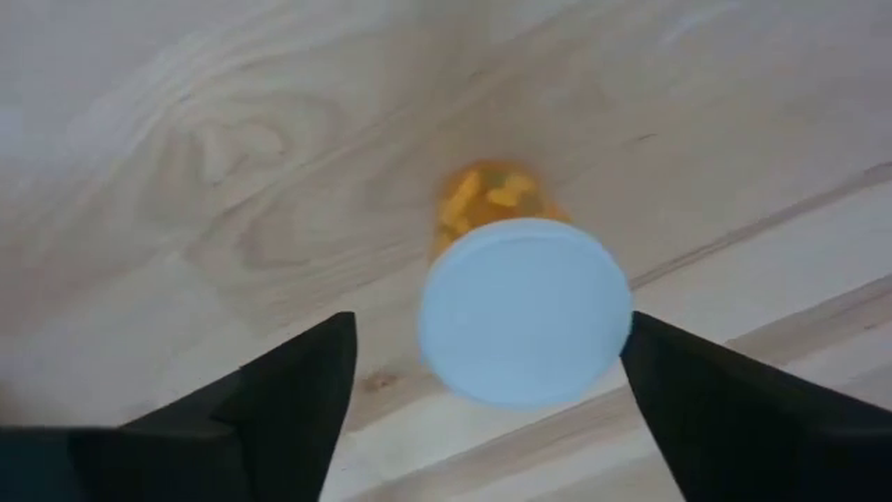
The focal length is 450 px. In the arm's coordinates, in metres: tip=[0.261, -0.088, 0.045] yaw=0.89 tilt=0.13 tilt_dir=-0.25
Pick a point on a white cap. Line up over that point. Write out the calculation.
White cap: pixel (524, 320)
Spot straight below the gripper: (491, 333)
Gap right in the image ≈ 0.006 m
Gap up in the image ≈ 0.012 m
Image right, in the arm's axes = (cos(yaw), sin(yaw)) = (cos(0.89), sin(0.89)) = (0.629, 0.777)
Image up, in the arm's axes = (-sin(yaw), cos(yaw)) = (-0.777, 0.629)
Move = gap right · image right + gap up · image up = 0.006 · (0.629, 0.777) + 0.012 · (-0.777, 0.629) = (-0.006, 0.012) m
New position = tip + move = (0.261, -0.088) + (-0.006, 0.012) = (0.255, -0.076) m
Distance to move = √((-0.006)² + 0.012²) = 0.013 m
Lined up already (within 0.02 m)? 0.013 < 0.02, so yes
